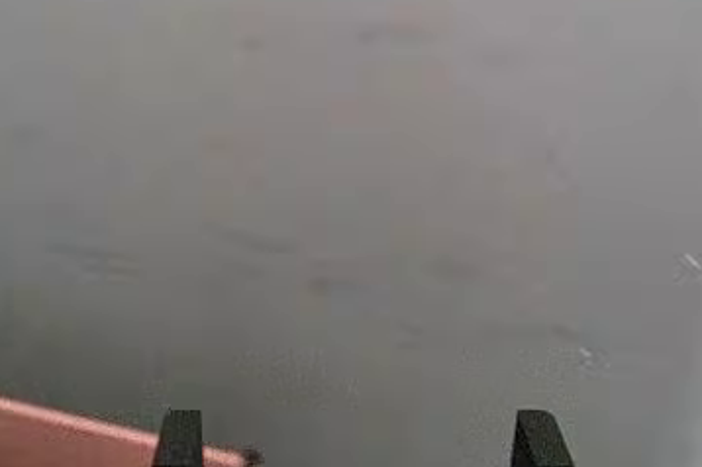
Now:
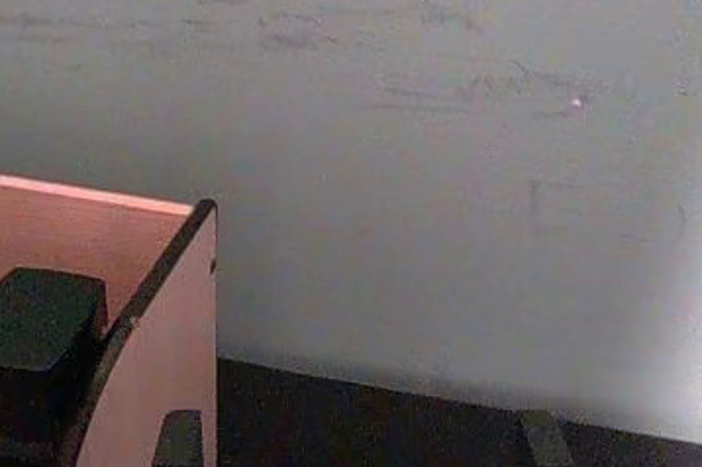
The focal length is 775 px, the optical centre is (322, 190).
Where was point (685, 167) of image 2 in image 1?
[690, 413]
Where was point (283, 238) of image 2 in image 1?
[321, 453]
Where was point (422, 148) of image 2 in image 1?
[449, 382]
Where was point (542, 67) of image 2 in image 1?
[556, 320]
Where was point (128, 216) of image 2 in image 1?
hidden
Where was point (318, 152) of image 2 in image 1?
[355, 380]
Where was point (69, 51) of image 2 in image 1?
[139, 282]
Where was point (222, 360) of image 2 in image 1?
out of view
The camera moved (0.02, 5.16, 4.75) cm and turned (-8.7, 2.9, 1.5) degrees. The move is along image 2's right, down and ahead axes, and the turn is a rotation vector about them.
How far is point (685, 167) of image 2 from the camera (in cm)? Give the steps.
Match in image 1: (690, 413)
Lens distortion: small
With the camera's turn undone = (690, 413) rotated by (8.7, -2.9, -1.5) degrees = (637, 278)
Disparity in y = 278 - 167 = 111 px
Pixels from centre = 278 - 190 = 88 px
Depth = (focal length · move down - pixels from centre · move ahead) / disparity = (775 · 5.16 - 88 · 4.75) / 111 = (3999 - 418) / 111 = 3581 / 111 = 32.3 cm
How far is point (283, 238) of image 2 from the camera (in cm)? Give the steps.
Match in image 1: (321, 453)
Lens distortion: small
With the camera's turn undone = (321, 453) rotated by (8.7, -2.9, -1.5) degrees = (288, 328)
Disparity in y = 328 - 238 = 90 px
Pixels from centre = 328 - 190 = 138 px
Depth = (focal length · move down - pixels from centre · move ahead) / disparity = (775 · 5.16 - 138 · 4.75) / 90 = (3999 - 655.5) / 90 = 3343.5 / 90 = 37.1 cm
